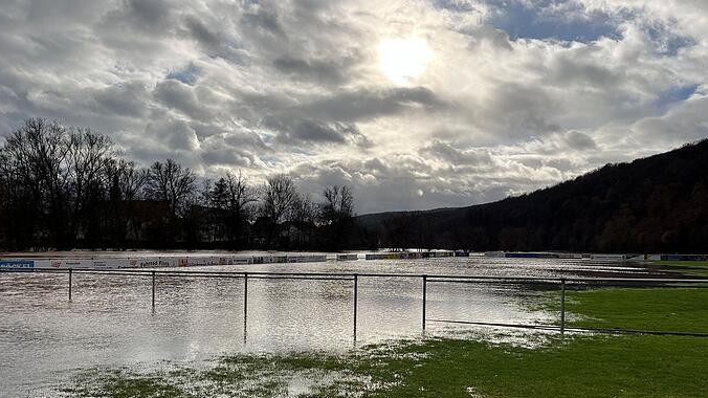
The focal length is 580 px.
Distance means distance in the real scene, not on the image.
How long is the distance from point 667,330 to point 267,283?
826 inches

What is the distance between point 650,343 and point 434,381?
18.2 feet

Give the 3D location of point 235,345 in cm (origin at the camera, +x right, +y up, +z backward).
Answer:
(-234, -288, -1146)

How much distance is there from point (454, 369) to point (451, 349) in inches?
72.4

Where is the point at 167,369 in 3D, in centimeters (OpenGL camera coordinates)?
(-294, -268, -915)

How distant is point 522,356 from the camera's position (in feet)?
32.5

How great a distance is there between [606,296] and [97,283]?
2436cm

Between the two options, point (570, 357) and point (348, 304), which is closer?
point (570, 357)

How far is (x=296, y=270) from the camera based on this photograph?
45.2 meters

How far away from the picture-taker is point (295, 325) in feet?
47.9

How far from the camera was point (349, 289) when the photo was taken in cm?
2752

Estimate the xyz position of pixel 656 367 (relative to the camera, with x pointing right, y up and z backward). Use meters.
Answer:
(4.69, -2.61, -8.96)

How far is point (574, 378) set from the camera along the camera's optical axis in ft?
26.9

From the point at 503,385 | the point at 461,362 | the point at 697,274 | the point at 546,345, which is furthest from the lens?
the point at 697,274

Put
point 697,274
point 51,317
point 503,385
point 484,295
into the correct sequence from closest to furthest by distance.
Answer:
point 503,385 < point 51,317 < point 484,295 < point 697,274

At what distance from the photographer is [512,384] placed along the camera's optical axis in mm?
7848

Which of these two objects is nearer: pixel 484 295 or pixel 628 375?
pixel 628 375

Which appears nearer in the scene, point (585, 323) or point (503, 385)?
point (503, 385)

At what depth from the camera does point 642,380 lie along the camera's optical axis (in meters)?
8.08

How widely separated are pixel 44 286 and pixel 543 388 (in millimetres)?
25228

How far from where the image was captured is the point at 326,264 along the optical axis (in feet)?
195

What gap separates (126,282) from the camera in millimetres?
30989

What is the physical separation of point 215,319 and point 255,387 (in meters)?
7.83
